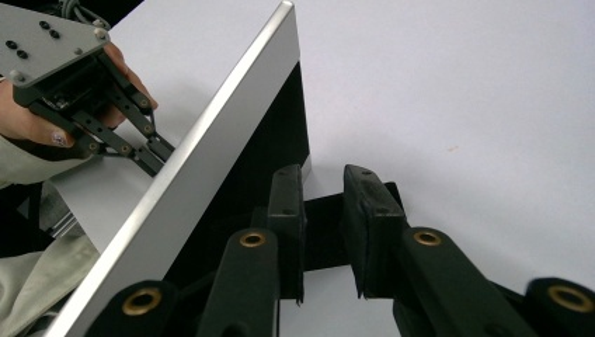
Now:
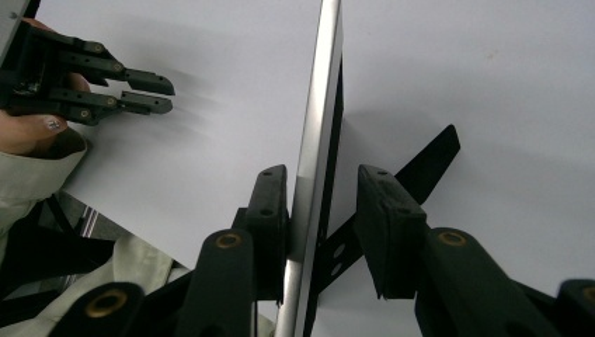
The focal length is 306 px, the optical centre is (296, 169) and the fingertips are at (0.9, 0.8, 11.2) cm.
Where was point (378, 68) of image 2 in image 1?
[355, 135]
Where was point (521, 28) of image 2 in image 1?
[480, 134]
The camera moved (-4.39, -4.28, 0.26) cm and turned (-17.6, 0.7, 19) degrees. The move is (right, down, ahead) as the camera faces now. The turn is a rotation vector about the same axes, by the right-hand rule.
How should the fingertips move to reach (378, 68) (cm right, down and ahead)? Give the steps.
Same point in image 1: (355, 135)
Lens distortion: small
Corrected for the turn = (355, 135) rotated by (17.6, -0.7, -19) degrees = (325, 16)
Shift in x = 325 - 378 = -53 px
Pixels from centre = 325 - 296 = 29 px
Depth = (focal length · move right - pixels from centre · move ahead) / shift = (306 · (-4.39) - 29 · 0.26) / (-53) = (-1343.34 - 7.54) / (-53) = -1350.88 / (-53) = 25.5 cm
Right of the camera = (x - centre x) · depth / focal length = (378 - 296) · 25.5 / 306 = 6.8 cm
Down from the camera = (y - centre y) · depth / focal length = (68 - 169) · 25.5 / 306 = -8.4 cm
From the fingertips = (right, down, depth) - fingertips = (6.8, -8.4, 25.5) - (0.9, 0.8, 11.2) = (5.9, -9.2, 14.3) cm
Would closing now pinch that exact spot? no
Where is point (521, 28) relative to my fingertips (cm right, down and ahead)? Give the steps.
Same point in image 1: (480, 134)
Lens distortion: small
Corrected for the turn = (480, 134) rotated by (17.6, -0.7, -19) degrees = (457, -33)
Shift in x = 457 - 521 = -64 px
Pixels from centre = 457 - 296 = 161 px
Depth = (focal length · move right - pixels from centre · move ahead) / shift = (306 · (-4.39) - 161 · 0.26) / (-64) = (-1343.34 - 41.86) / (-64) = -1385.2 / (-64) = 21.6 cm
Right of the camera ≈ 16.1 cm
Down from the camera ≈ -10.1 cm
From the fingertips = (right, down, depth) - fingertips = (16.1, -10.1, 21.6) - (0.9, 0.8, 11.2) = (15.2, -10.9, 10.4) cm
Would closing now pinch that exact spot? no
